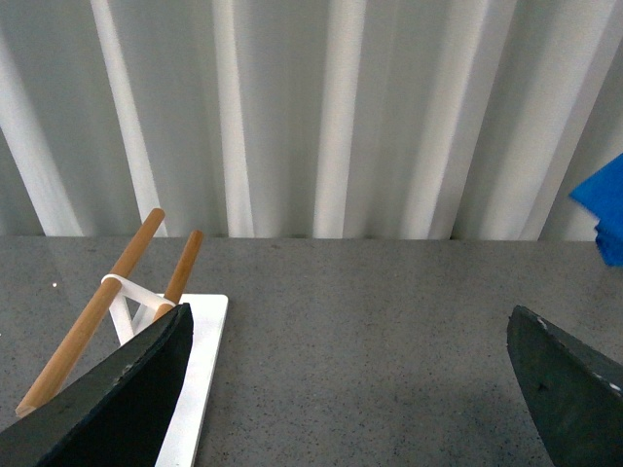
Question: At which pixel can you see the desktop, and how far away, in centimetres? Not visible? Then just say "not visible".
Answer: x=370, y=332, 47.8 cm

